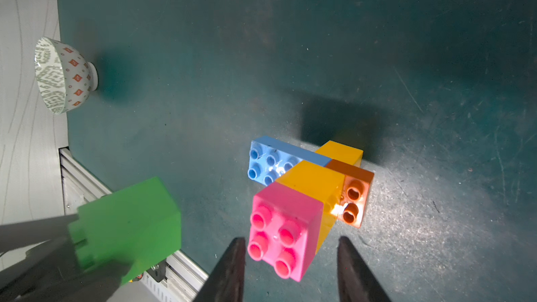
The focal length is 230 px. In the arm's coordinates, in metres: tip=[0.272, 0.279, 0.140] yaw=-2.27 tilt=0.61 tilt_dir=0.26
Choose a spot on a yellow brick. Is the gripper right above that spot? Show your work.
Yellow brick: pixel (313, 179)
Going straight down, the gripper lands at: (299, 235)
Offset right in the image ≈ -0.009 m, after correcting for the viewing angle (in raw pixels, the point is right of the landing spot)
Offset up in the image ≈ 0.012 m
Image right, in the arm's axes = (cos(yaw), sin(yaw)) = (cos(-2.27), sin(-2.27)) = (-0.644, -0.765)
Image up, in the arm's axes = (-sin(yaw), cos(yaw)) = (0.765, -0.644)
Move = offset right * image right + offset up * image up = -0.009 * (-0.644, -0.765) + 0.012 * (0.765, -0.644) = (0.015, -0.001) m
Goal = tip + move = (0.272, 0.279) + (0.015, -0.001) = (0.287, 0.278) m
Distance to move = sqrt(0.015^2 + (-0.001)^2) = 0.015 m
Lined up (within 0.02 m)? 0.015 < 0.02, so yes
